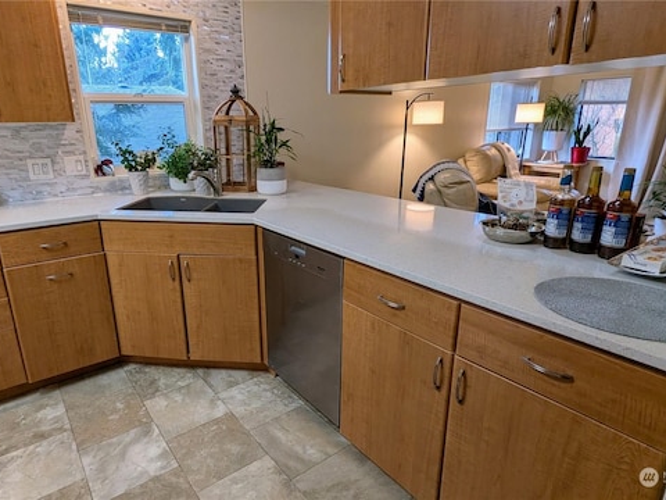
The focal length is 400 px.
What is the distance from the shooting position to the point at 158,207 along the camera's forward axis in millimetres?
2380

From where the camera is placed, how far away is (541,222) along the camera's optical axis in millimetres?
1638

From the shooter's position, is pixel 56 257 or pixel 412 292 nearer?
pixel 412 292

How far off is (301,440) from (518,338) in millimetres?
1136

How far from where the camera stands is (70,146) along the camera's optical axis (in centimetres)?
227

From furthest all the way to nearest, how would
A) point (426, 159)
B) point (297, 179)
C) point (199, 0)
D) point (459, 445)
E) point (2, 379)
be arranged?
point (426, 159)
point (297, 179)
point (199, 0)
point (2, 379)
point (459, 445)

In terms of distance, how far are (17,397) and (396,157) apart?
3.52 m

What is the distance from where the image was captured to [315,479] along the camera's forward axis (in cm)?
160

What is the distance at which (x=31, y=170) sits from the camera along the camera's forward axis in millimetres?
2170

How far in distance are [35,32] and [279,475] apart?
7.70 feet

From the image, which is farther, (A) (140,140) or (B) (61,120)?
(A) (140,140)

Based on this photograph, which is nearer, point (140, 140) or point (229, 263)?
point (229, 263)

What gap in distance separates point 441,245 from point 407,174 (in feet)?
9.45

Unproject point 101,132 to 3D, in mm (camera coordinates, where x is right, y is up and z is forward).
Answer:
(-1471, 745, 2413)

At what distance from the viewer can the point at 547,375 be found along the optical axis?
102 cm

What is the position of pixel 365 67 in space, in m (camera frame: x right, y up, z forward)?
(0.13, 0.77, 1.73)

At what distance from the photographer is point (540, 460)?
107cm

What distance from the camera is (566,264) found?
1368mm

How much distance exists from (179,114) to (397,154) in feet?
7.13

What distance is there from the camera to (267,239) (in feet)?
6.31

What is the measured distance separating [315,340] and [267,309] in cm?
40

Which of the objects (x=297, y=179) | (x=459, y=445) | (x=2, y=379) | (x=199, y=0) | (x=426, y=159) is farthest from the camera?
(x=426, y=159)

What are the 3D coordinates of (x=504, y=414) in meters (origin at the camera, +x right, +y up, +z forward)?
(0.45, -0.44, 1.12)
